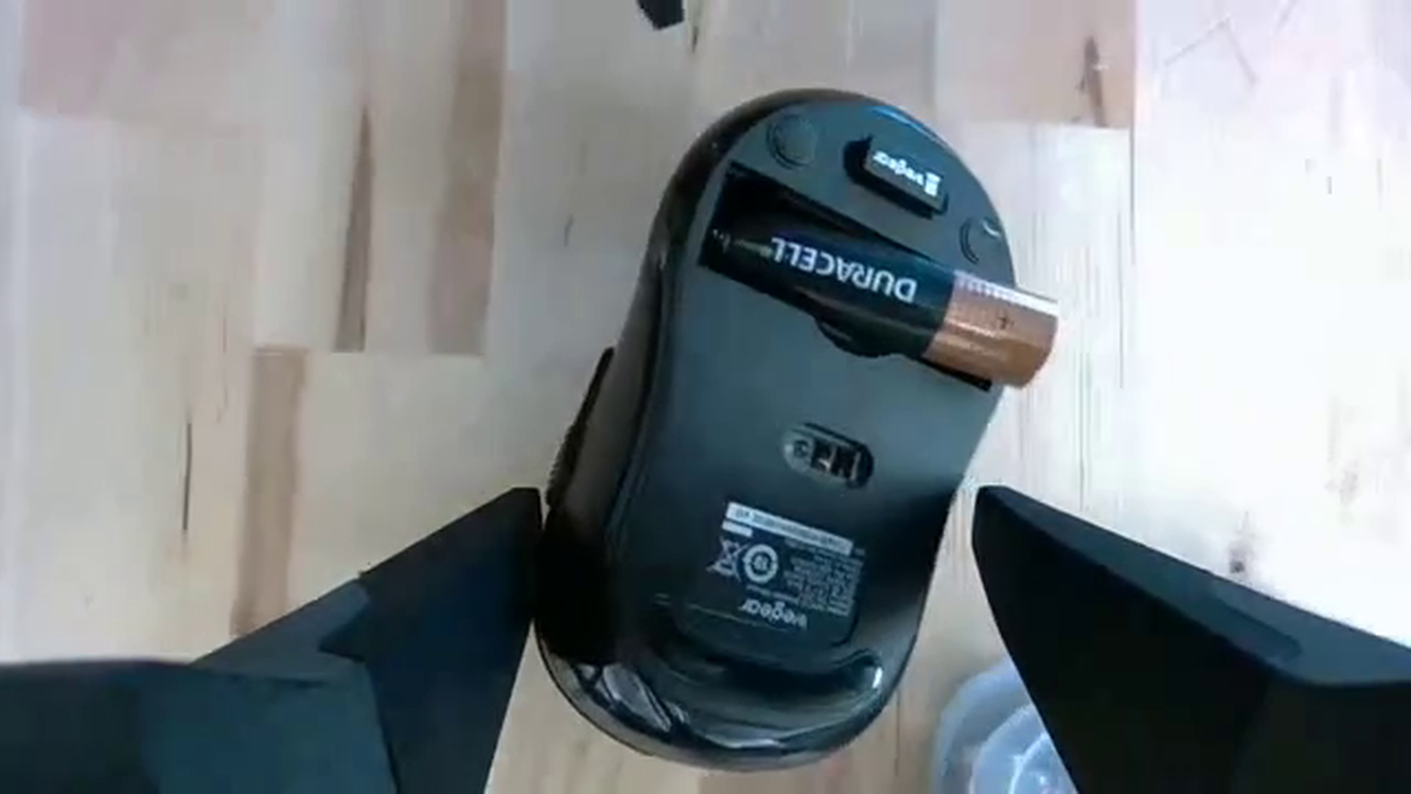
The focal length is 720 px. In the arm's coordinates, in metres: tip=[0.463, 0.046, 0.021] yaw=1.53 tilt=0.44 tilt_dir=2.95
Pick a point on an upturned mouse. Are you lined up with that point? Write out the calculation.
Upturned mouse: pixel (772, 420)
Spot straight below the gripper: (773, 519)
Gap right in the image ≈ -0.003 m
Gap up in the image ≈ 0.015 m
Image right, in the arm's axes = (cos(yaw), sin(yaw)) = (cos(1.53), sin(1.53)) = (0.041, 0.999)
Image up, in the arm's axes = (-sin(yaw), cos(yaw)) = (-0.999, 0.041)
Move = gap right × image right + gap up × image up = -0.003 × (0.041, 0.999) + 0.015 × (-0.999, 0.041) = (-0.015, -0.002) m
Goal = tip + move = (0.463, 0.046) + (-0.015, -0.002) = (0.448, 0.044) m
Length of the move = √((-0.015)² + (-0.002)²) = 0.015 m
Lined up (within 0.02 m)? 0.015 < 0.02, so yes
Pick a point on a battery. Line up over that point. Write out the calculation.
Battery: pixel (882, 283)
Spot straight below the gripper: (773, 519)
Gap right in the image ≈ 0.013 m
Gap up in the image ≈ 0.034 m
Image right, in the arm's axes = (cos(yaw), sin(yaw)) = (cos(1.53), sin(1.53)) = (0.041, 0.999)
Image up, in the arm's axes = (-sin(yaw), cos(yaw)) = (-0.999, 0.041)
Move = gap right × image right + gap up × image up = 0.013 × (0.041, 0.999) + 0.034 × (-0.999, 0.041) = (-0.033, 0.014) m
Goal = tip + move = (0.463, 0.046) + (-0.033, 0.014) = (0.430, 0.060) m
Length of the move = √((-0.033)² + 0.014²) = 0.036 m
Lined up to begin with (within 0.02 m)? 0.036 ≥ 0.02, so no
